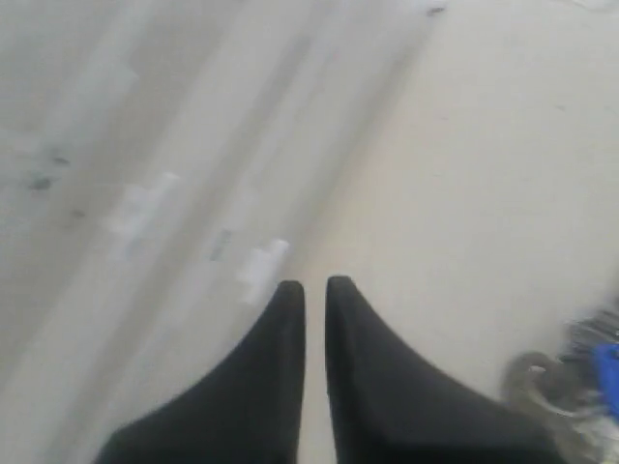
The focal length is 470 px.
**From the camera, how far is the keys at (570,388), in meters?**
0.170 meters

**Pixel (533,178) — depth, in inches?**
8.1 inches

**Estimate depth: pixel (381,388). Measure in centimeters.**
6.7 centimeters

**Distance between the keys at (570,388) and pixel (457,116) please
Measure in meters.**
0.125 meters

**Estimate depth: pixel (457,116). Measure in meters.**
0.230 meters

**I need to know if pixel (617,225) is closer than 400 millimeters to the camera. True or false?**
True

